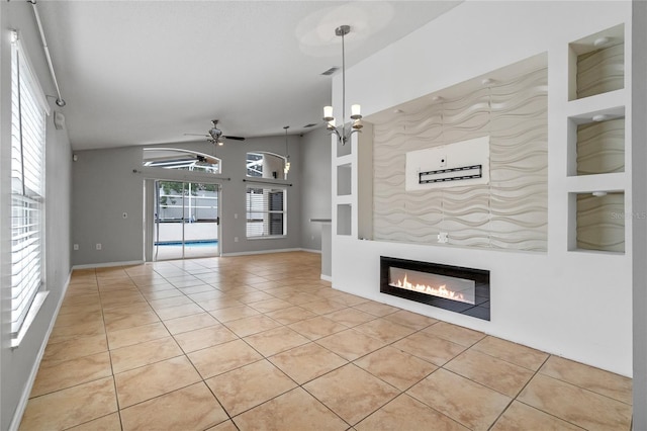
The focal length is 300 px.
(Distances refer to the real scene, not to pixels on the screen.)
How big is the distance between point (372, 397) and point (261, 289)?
2991mm

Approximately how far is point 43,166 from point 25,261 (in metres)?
1.33

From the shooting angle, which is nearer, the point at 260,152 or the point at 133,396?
the point at 133,396

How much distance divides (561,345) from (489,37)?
276cm

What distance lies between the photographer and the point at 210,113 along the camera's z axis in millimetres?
5449

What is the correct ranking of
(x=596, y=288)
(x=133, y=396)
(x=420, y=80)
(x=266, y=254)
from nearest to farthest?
1. (x=133, y=396)
2. (x=596, y=288)
3. (x=420, y=80)
4. (x=266, y=254)

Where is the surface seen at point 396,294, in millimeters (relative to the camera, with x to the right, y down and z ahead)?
(896, 970, 3668)

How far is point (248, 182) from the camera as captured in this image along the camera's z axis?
8.95 metres

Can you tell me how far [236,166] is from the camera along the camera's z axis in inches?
343

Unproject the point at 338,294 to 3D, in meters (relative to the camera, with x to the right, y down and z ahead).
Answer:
(0.21, 1.12, 4.23)

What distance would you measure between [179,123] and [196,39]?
320 cm

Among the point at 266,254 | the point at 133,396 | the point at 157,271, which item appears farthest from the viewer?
the point at 266,254

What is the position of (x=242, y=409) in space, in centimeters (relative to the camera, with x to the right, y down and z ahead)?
(-47, 111, 172)

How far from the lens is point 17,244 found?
6.04ft

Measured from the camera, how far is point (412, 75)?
3490 mm

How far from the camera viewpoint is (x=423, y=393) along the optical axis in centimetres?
187

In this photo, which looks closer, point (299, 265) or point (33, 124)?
point (33, 124)

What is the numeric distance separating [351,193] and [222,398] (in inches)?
121

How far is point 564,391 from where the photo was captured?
191 cm

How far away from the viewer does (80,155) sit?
21.6 ft

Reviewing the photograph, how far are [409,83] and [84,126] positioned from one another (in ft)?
17.2

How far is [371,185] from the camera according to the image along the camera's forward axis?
4.34 m
